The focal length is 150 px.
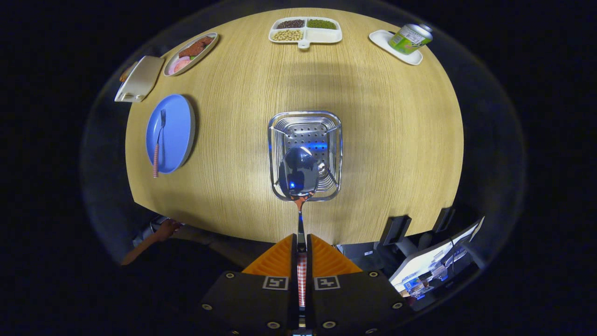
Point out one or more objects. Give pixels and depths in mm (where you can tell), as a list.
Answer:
- matching checked handle (156, 159)
- pale wood-grain worktop (392, 140): 231 mm
- red-and-white checked handle (302, 281)
- round blue plate (179, 126): 243 mm

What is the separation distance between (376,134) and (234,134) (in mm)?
251

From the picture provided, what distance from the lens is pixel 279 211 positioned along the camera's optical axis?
28.1 centimetres

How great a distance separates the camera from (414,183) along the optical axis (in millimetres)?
245

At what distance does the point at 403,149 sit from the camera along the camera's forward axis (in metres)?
0.23

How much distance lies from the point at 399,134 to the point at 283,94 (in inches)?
8.61

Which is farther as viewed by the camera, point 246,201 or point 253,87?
point 246,201

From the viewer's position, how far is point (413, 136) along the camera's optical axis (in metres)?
0.22

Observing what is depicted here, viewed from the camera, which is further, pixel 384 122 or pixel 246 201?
pixel 246 201

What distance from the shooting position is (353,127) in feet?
0.76

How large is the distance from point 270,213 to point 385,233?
24.6cm

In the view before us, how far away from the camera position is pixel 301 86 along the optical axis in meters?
0.22

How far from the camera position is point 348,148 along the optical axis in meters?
0.24

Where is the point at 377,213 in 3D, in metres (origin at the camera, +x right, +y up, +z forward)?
(0.146, -0.088, 0.266)

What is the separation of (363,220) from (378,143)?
168 mm

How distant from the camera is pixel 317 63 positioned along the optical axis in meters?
0.21

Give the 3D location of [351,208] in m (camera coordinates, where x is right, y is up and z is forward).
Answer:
(0.092, -0.074, 0.267)

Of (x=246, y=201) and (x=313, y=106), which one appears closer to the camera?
(x=313, y=106)
